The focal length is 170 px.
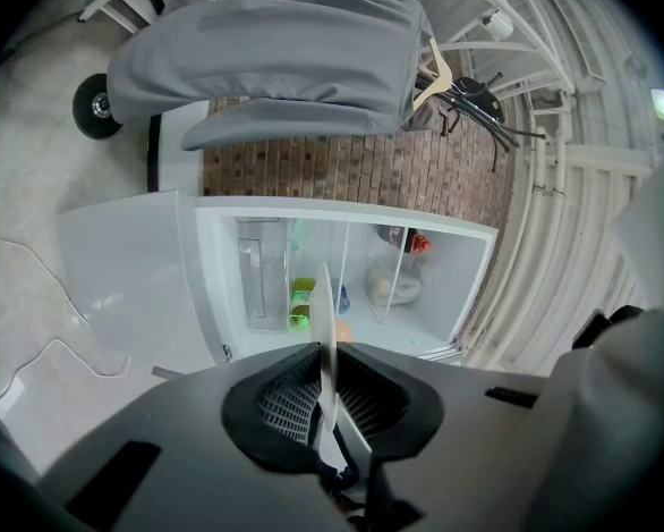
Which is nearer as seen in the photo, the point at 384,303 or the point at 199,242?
the point at 199,242

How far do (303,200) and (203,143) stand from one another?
0.314 metres

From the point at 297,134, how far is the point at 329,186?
48.5cm

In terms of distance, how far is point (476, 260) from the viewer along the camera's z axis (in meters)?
0.462

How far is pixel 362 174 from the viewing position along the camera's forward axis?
0.824m

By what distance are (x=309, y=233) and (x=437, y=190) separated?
826 millimetres

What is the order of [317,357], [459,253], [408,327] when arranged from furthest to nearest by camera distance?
[408,327]
[459,253]
[317,357]

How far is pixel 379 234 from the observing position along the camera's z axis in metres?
0.777

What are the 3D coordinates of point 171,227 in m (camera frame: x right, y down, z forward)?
(-0.284, -0.065, 0.231)

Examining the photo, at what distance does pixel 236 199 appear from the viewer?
0.296 meters

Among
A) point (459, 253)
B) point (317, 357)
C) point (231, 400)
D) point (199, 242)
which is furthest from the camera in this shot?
point (459, 253)

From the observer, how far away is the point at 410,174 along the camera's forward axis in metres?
0.846

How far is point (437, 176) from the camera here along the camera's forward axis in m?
0.863

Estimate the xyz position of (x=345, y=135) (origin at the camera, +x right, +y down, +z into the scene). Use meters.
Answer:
(0.035, -0.343, 0.380)

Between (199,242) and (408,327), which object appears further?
(408,327)

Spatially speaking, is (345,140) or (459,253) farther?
(345,140)

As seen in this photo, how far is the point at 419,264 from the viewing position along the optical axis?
29.16 inches

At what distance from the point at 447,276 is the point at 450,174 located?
73.9 cm

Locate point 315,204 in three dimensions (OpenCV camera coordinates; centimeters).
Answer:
(-3.2, -12.1, 32.3)

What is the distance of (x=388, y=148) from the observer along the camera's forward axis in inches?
30.67

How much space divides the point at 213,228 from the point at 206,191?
68.8 centimetres

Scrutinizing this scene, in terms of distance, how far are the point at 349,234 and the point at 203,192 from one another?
0.817m

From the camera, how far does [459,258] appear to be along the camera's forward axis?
52.7cm
